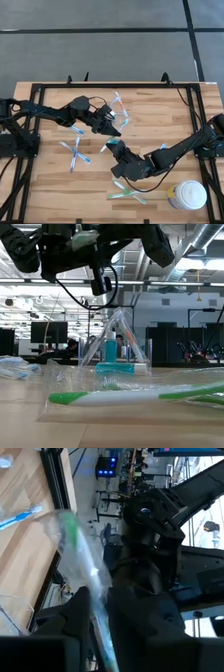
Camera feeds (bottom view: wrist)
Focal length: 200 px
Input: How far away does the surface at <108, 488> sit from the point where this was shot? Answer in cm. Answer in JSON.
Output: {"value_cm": 534.9}
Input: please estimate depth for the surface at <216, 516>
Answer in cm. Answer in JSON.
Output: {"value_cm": 447.7}
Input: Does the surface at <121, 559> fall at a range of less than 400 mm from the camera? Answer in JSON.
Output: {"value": true}
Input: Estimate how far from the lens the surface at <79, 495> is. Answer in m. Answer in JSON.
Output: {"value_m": 3.825}
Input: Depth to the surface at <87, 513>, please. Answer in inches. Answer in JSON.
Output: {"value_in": 182.5}
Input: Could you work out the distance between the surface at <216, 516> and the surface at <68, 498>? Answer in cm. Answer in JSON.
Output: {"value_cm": 450.2}
